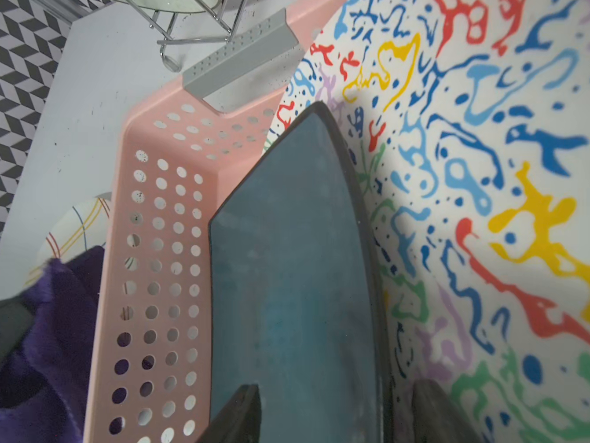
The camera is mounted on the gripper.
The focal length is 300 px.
Let me check the distance from the spot at pixel <477, 98> to the speckled plate at <559, 178>. Answer in a sentence. The vector from the spot at pixel <477, 98> to the speckled plate at <559, 178> has a length of 3.1 centimetres.
Of the two, the spot at pixel <47, 57> and the speckled plate at <559, 178>, which one is farther back? Answer in a sentence. Comparing the speckled plate at <559, 178> and the spot at pixel <47, 57>, the more distant object is the spot at pixel <47, 57>.
How far away from the viewer does the spot at pixel <140, 176> sit? Answer in a sentence. The camera's distance to the spot at pixel <140, 176> comes out to 22.9 centimetres.
